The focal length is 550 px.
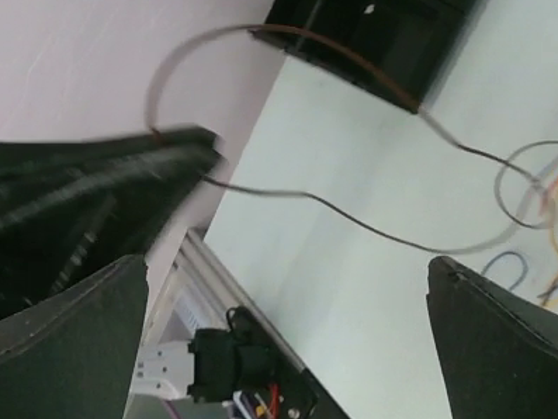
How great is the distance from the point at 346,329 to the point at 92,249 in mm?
516

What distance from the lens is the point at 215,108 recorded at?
0.88 meters

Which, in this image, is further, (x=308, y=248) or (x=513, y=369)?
(x=308, y=248)

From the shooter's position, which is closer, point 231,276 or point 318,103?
point 318,103

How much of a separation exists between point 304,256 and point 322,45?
280 mm

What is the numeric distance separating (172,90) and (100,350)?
0.76m

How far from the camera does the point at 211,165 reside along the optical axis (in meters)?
0.19

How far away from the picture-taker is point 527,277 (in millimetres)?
514

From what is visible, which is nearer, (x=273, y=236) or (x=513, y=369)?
(x=513, y=369)

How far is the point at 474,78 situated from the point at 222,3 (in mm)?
398

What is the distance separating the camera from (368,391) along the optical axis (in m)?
0.63

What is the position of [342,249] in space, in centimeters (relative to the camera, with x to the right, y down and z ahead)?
(8.0, 5.1, 69.8)

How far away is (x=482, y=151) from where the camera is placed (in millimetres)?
570

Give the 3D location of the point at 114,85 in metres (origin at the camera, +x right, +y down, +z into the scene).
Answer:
(-0.234, -0.177, 0.783)

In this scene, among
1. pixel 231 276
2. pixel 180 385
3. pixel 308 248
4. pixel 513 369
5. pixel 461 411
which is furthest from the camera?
pixel 231 276

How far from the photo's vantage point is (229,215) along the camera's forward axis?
2.939 feet

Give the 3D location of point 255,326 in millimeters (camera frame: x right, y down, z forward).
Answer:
(-34, 167, 787)

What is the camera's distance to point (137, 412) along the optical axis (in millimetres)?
1008

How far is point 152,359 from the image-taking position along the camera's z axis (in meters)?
0.61

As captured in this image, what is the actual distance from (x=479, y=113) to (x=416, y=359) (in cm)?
27.2

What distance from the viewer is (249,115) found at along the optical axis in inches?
36.16

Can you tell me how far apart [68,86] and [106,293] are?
704 mm

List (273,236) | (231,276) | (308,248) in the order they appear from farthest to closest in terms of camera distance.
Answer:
(231,276), (273,236), (308,248)
